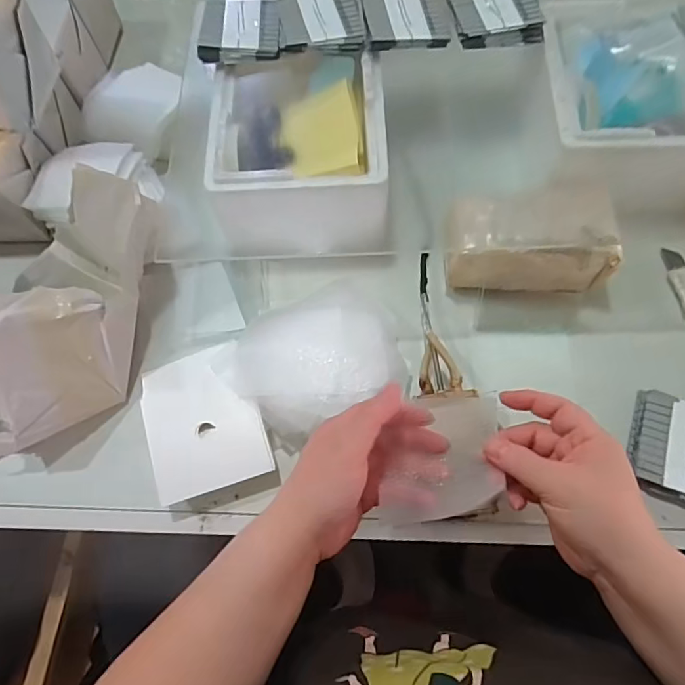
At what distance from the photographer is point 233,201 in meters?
0.475

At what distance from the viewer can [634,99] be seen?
505 mm

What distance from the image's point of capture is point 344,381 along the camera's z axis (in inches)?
17.19

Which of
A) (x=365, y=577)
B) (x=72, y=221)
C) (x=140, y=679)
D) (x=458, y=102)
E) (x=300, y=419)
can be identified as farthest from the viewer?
(x=365, y=577)

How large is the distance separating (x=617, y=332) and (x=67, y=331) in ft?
1.669

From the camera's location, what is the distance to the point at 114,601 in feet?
2.048

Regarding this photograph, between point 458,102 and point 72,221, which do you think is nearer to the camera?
point 72,221

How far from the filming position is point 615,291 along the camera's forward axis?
50.6cm

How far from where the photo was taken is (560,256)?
1.479 feet

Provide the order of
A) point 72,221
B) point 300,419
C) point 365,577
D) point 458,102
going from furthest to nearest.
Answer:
point 365,577 > point 458,102 > point 72,221 > point 300,419

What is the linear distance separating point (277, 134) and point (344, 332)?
0.770ft

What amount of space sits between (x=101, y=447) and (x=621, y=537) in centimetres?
43.0

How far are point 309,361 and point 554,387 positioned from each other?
0.231m

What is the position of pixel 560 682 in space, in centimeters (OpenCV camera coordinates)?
(12.9, 20.2, 30.1)

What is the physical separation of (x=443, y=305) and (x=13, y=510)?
44.7 cm

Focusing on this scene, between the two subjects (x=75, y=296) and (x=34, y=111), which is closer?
(x=75, y=296)

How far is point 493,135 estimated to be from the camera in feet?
1.985

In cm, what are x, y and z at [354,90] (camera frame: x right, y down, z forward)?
(1.2, -25.0, 50.5)

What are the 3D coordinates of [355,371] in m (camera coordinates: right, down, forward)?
(0.011, 0.025, 0.440)

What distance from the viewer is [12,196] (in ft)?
1.664

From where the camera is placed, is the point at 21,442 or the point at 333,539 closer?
the point at 333,539

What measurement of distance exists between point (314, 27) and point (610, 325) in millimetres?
417

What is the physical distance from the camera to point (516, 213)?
18.01 inches
